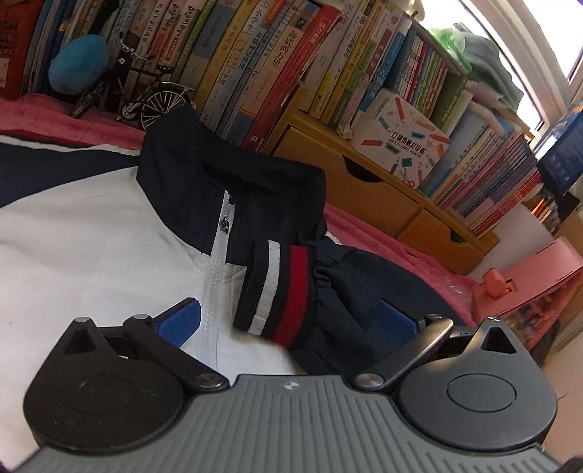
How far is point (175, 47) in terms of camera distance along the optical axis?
0.25 metres

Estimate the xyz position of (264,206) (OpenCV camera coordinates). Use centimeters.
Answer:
(-2.3, -2.6, 24.4)

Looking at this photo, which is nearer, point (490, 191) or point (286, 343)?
point (286, 343)

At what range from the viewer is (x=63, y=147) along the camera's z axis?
16.3 centimetres

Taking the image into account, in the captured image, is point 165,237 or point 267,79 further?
point 267,79

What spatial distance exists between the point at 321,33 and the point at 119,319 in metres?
0.33

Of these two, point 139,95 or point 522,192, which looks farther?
point 522,192

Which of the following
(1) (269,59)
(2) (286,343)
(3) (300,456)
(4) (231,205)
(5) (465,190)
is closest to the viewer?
(3) (300,456)

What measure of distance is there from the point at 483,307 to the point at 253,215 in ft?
1.41

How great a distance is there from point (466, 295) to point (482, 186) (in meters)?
0.21

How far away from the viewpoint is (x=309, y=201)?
26.6 cm

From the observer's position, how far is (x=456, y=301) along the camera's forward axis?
1.286 feet

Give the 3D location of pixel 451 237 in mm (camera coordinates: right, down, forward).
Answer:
(299, 4, 445)

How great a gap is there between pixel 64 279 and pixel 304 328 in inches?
5.35

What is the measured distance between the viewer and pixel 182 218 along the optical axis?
18.1 cm

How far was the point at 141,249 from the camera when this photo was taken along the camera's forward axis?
0.14 metres

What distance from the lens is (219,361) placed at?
12.6 cm

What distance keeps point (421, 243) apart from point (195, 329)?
16.64 inches

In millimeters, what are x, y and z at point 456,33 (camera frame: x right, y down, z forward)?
(299, -365, 318)

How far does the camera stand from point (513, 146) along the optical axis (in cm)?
37.3

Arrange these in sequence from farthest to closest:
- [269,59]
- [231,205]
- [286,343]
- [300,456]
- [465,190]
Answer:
[465,190]
[269,59]
[231,205]
[286,343]
[300,456]

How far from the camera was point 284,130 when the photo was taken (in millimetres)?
318

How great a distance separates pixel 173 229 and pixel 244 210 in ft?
0.24
